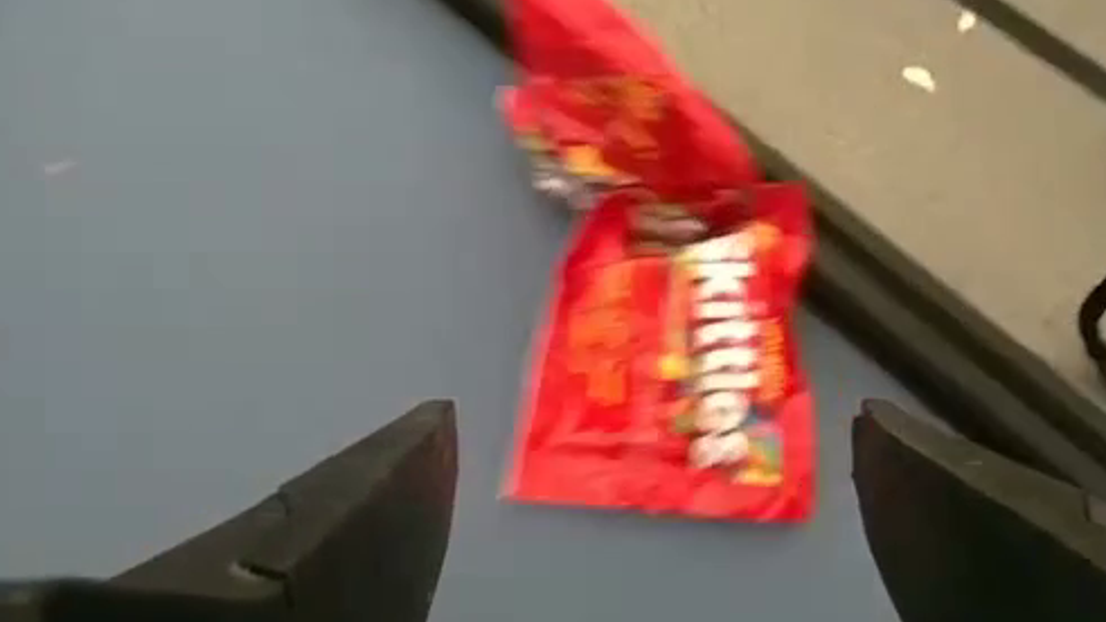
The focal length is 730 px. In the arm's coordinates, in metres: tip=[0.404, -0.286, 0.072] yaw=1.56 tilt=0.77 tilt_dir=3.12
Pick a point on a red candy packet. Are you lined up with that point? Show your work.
Red candy packet: at (667, 361)
Where the gripper would land if lowered vertically: (635, 489)
Offset right in the picture ≈ 0.008 m
Offset up in the picture ≈ 0.028 m
Picture right, in the arm's axes = (cos(yaw), sin(yaw)) = (cos(1.56), sin(1.56)) = (0.011, 1.000)
Picture up, in the arm's axes = (-sin(yaw), cos(yaw)) = (-1.000, 0.011)
Move = offset right × picture right + offset up × picture up = 0.008 × (0.011, 1.000) + 0.028 × (-1.000, 0.011) = (-0.028, 0.008) m
Target = tip + move = (0.404, -0.286) + (-0.028, 0.008) = (0.376, -0.278) m
Length of the move = √((-0.028)² + 0.008²) = 0.029 m
Lined up (within 0.02 m)? 0.029 ≥ 0.02, so no
